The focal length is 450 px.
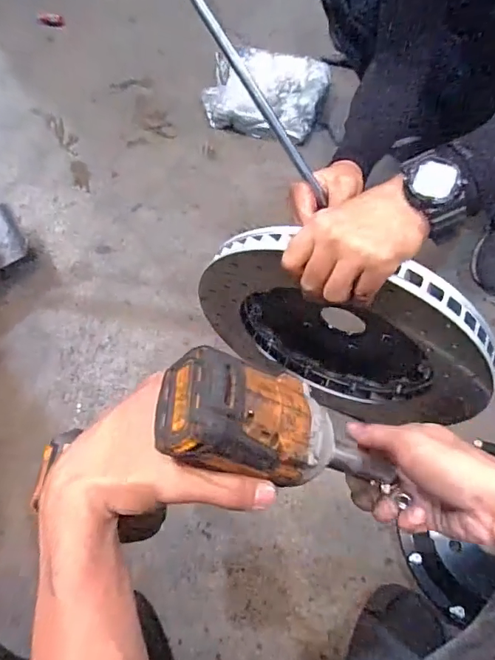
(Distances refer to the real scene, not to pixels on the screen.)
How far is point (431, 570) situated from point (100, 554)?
0.51 metres

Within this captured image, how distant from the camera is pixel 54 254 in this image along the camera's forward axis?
0.89 metres

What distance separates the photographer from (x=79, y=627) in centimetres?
26.5

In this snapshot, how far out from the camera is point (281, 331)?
0.68 m

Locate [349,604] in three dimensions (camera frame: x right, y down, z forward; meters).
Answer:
(0.140, 0.374, 0.623)

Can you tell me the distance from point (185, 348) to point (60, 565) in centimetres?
54.1

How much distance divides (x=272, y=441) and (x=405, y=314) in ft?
0.79

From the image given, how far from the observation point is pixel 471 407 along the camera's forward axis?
1.697 ft

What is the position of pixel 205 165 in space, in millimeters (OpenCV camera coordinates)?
(-92, -364, 991)

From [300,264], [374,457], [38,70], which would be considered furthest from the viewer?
[38,70]

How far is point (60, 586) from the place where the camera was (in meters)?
0.27

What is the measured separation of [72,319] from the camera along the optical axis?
2.733 ft

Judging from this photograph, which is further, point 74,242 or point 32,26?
point 32,26

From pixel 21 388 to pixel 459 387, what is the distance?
0.69 meters

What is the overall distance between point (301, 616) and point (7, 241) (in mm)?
797

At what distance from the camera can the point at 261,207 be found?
0.92 meters

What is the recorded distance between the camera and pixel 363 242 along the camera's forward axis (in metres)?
0.38

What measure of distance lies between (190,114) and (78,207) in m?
0.35

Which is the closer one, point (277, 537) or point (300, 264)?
point (300, 264)

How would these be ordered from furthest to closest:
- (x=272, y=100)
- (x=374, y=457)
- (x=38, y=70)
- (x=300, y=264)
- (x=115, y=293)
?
(x=38, y=70) > (x=272, y=100) > (x=115, y=293) > (x=300, y=264) > (x=374, y=457)

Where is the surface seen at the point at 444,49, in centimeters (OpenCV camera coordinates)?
(25.5, -36.3, 57.7)

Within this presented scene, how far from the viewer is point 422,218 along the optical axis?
39.3cm

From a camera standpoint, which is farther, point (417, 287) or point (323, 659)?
point (323, 659)
